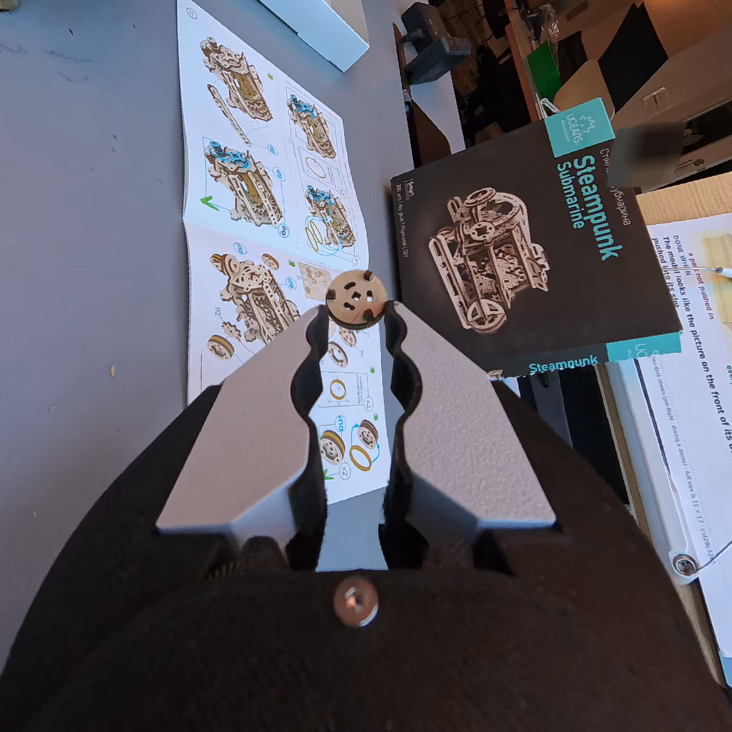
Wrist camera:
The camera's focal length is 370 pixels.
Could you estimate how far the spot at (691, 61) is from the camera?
371.8 cm
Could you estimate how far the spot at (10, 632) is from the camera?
11.6 cm
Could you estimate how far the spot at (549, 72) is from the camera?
182.1 cm
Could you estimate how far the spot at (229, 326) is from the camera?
18.7 cm
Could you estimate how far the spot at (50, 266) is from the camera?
13.8 cm
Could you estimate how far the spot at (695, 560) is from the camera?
23.4 cm
